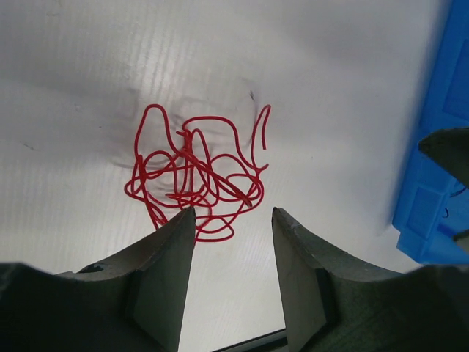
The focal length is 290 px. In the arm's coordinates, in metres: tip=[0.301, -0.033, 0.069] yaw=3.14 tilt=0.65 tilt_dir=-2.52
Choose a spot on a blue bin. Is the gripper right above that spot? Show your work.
Blue bin: at (432, 209)
Going straight down, the gripper lands at: (189, 170)
Offset right in the image ≈ 0.264 m
Offset up in the image ≈ -0.101 m
Image right, in the arm's axes = (cos(yaw), sin(yaw)) = (cos(3.14), sin(3.14)) = (-1.000, 0.002)
Image up, in the arm's axes = (-sin(yaw), cos(yaw)) = (-0.002, -1.000)
Move = offset right × image right + offset up × image up = 0.264 × (-1.000, 0.002) + (-0.101) × (-0.002, -1.000) = (-0.264, 0.102) m
Target = tip + move = (0.301, -0.033) + (-0.264, 0.102) = (0.037, 0.069) m
Distance to move = √((-0.264)² + 0.102²) = 0.283 m
Lined up (within 0.02 m)? 0.283 ≥ 0.02, so no
